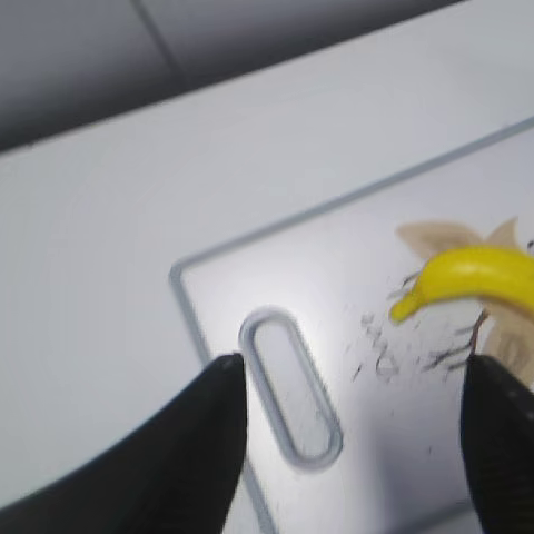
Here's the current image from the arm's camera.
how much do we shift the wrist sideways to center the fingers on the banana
0.101 m to the right
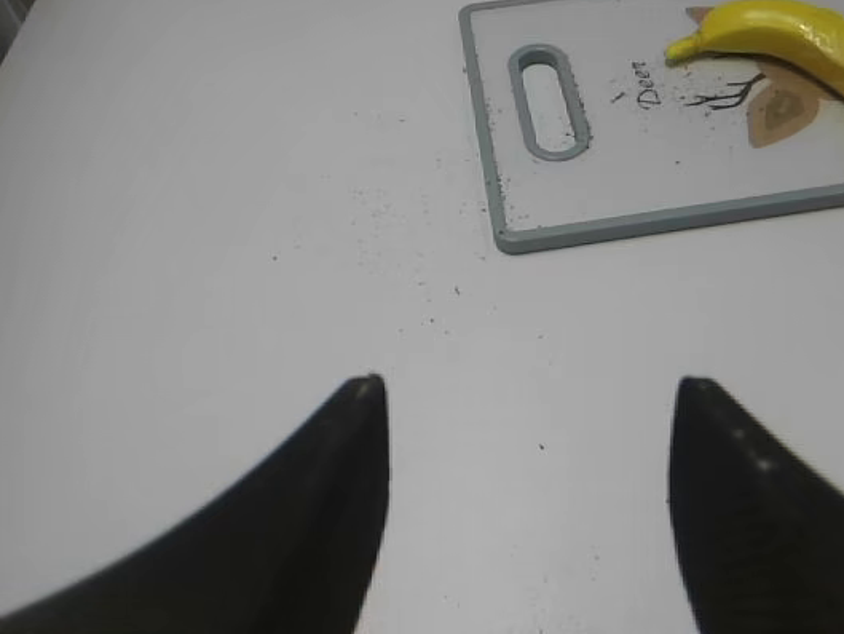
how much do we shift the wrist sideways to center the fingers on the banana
0.177 m to the right
